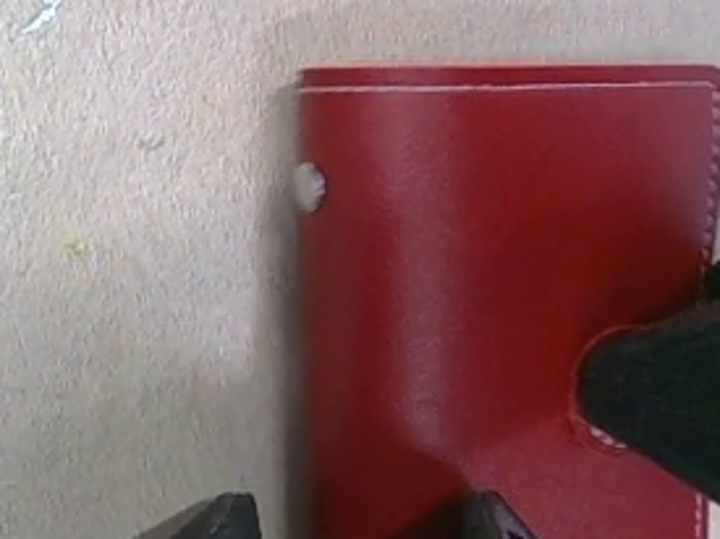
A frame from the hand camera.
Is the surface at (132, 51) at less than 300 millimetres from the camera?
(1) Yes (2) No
1
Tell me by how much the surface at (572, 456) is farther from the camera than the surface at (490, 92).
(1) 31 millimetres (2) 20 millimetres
2
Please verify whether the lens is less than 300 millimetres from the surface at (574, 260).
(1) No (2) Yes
2
